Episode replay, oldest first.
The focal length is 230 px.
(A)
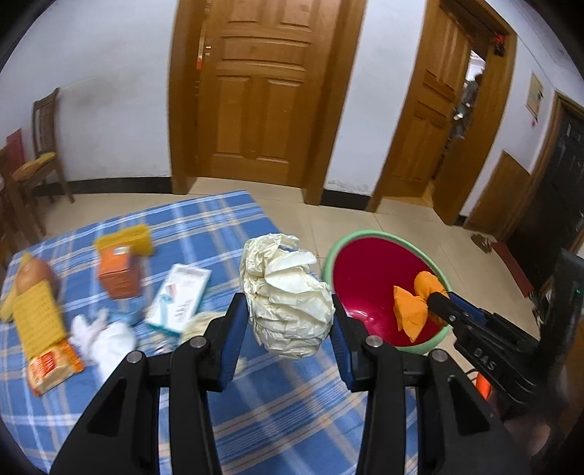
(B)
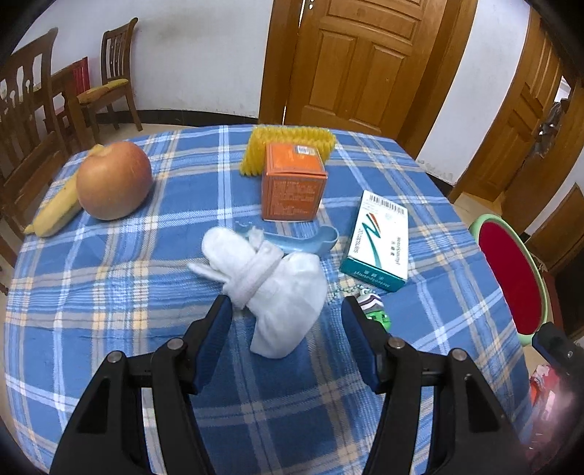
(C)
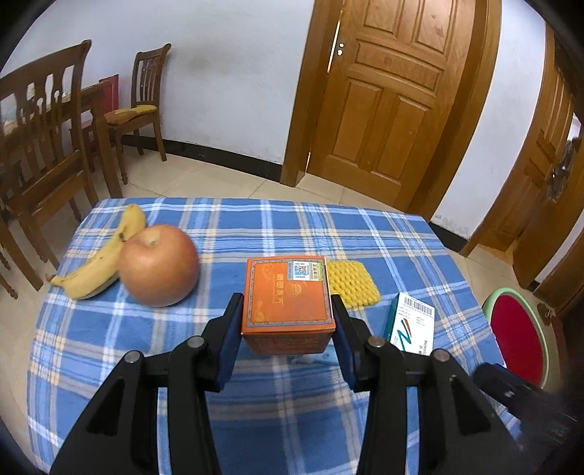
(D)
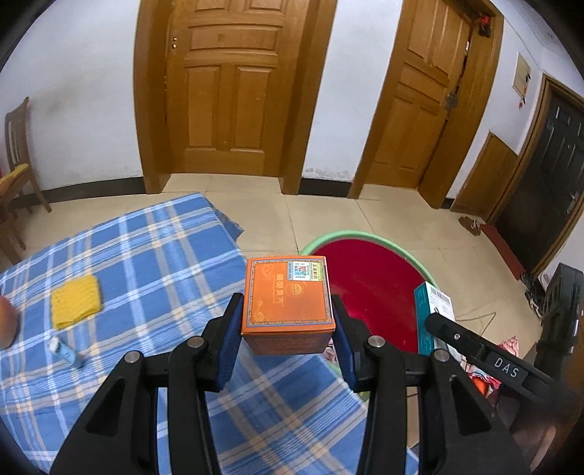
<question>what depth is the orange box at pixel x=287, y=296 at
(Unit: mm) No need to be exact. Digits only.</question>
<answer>104</answer>
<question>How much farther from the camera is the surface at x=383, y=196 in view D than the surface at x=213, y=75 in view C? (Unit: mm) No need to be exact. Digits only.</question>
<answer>576</answer>
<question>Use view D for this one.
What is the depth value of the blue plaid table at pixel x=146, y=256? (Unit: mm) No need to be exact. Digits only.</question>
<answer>251</answer>
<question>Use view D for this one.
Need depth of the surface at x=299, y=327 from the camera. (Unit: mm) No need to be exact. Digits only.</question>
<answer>95</answer>
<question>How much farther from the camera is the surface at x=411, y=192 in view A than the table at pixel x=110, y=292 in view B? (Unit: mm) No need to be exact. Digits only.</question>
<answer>1752</answer>
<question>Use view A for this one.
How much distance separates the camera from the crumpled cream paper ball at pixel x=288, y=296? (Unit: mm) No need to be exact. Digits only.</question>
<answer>104</answer>
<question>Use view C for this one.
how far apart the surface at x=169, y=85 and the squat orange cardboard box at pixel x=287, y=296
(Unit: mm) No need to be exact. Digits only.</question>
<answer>1763</answer>
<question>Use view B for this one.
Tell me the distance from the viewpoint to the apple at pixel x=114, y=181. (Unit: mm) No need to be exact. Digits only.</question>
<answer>127</answer>
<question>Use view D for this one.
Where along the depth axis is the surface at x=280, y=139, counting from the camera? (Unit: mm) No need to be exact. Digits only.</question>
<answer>1341</answer>
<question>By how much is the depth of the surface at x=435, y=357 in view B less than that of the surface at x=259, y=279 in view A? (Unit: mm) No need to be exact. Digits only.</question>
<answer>48</answer>
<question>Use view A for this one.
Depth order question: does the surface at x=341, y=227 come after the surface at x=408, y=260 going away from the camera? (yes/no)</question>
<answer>Yes.</answer>
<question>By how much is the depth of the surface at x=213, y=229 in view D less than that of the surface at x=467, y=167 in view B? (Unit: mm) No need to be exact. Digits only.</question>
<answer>720</answer>
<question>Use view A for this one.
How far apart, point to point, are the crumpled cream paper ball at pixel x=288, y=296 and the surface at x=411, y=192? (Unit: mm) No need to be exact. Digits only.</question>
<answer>2175</answer>
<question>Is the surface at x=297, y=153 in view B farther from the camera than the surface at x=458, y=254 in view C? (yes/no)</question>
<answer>No.</answer>
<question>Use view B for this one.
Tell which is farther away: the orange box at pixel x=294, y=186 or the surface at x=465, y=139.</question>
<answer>surface at x=465, y=139</answer>
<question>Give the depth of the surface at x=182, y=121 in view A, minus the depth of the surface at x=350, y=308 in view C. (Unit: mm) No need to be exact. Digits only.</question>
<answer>842</answer>
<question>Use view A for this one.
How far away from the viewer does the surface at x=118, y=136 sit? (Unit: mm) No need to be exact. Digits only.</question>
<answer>1003</answer>
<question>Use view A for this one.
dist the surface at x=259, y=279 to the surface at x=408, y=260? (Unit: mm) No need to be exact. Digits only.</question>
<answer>398</answer>
